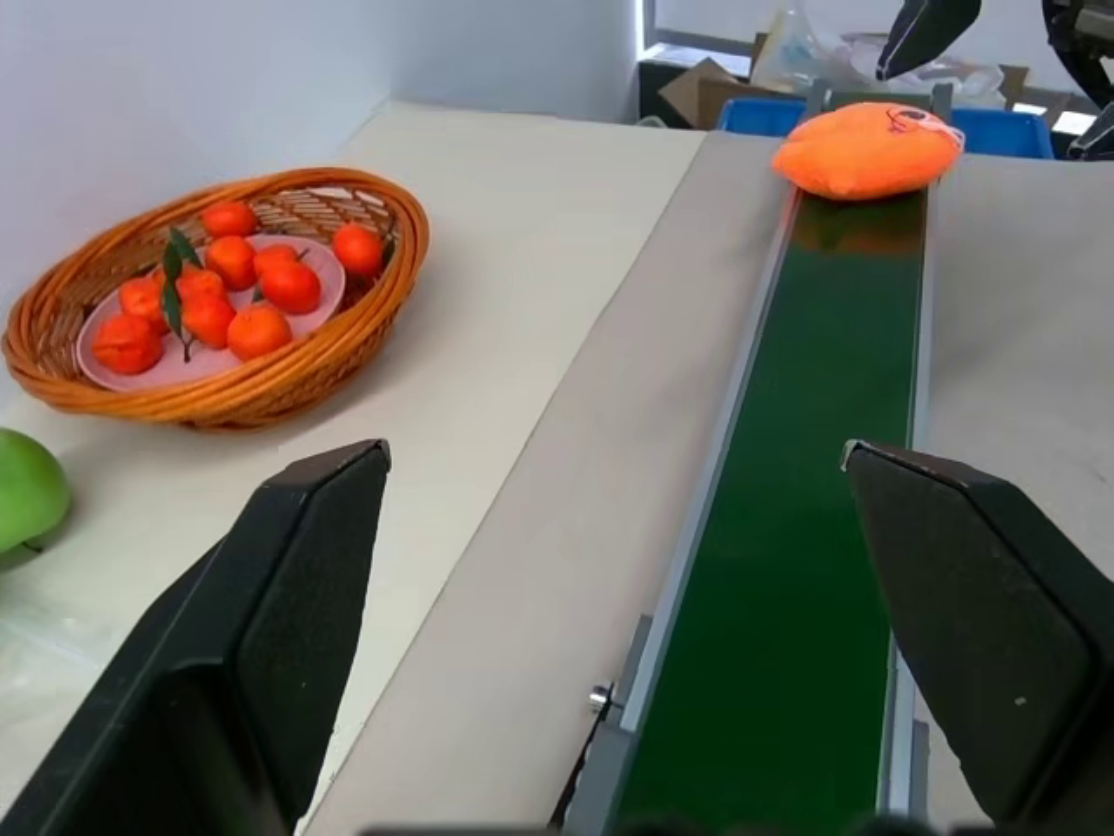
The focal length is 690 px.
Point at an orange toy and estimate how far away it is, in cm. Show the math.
Position in the image: (872, 148)
Endpoints: (778, 151), (961, 151)
Apparent size = 961 - 778 = 183 px
Actual size ≈ 11.4 cm
Depth = focal length × actual size / apparent size = 690 × 11.4 / 183 = 43.0 cm
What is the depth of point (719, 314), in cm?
46.6
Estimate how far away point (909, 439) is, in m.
0.308
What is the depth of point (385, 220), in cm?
50.3
